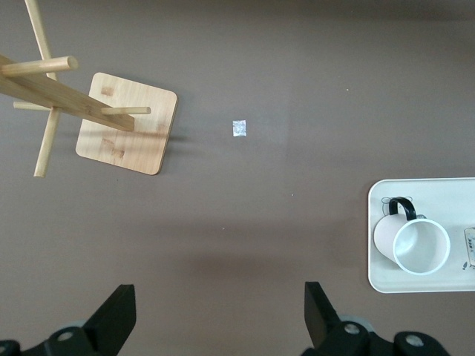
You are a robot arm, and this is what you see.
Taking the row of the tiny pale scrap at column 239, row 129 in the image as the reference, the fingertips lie below it.
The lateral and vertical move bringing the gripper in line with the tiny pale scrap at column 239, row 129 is 0 inches to the right and 5 inches up.
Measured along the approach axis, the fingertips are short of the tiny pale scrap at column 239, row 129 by 15 inches.
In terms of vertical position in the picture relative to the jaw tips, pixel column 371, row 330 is further down.
